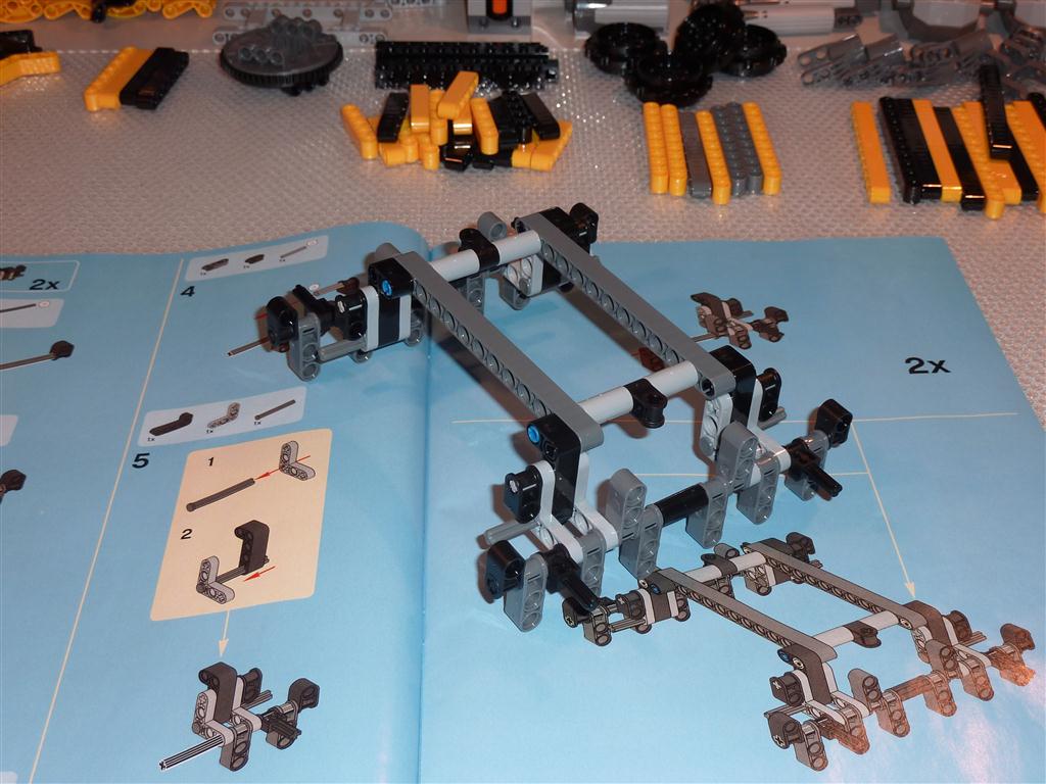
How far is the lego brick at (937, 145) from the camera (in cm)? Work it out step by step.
Edge pixels: (924, 99), (954, 203)
Real size ≈ 4.7 cm
Size in pixels = √((954 − 924)² + (203 − 99)²) = 108 px
Focal length ≈ 1450 px
Distance = focal length × real size / size in pixels = 1450 × 4.7 / 108 = 63.1 cm
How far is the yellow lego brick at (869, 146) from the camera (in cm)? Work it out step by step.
Edge pixels: (861, 101), (881, 204)
Real size ≈ 4.6 cm
Size in pixels = √((881 − 861)² + (204 − 101)²) = 105 px
Distance = focal length × real size / size in pixels = 1450 × 4.6 / 105 = 63.5 cm
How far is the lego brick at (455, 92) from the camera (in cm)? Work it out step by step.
Edge pixels: (472, 71), (444, 119)
Real size ≈ 2.4 cm
Size in pixels = √((472 − 444)² + (119 − 71)²) = 56 px
Distance = focal length × real size / size in pixels = 1450 × 2.4 / 56 = 62.1 cm
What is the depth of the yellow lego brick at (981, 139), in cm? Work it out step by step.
Edge pixels: (964, 103), (1015, 205)
Real size ≈ 5.0 cm
Size in pixels = √((1015 − 964)² + (205 − 103)²) = 114 px
Distance = focal length × real size / size in pixels = 1450 × 5.0 / 114 = 63.6 cm
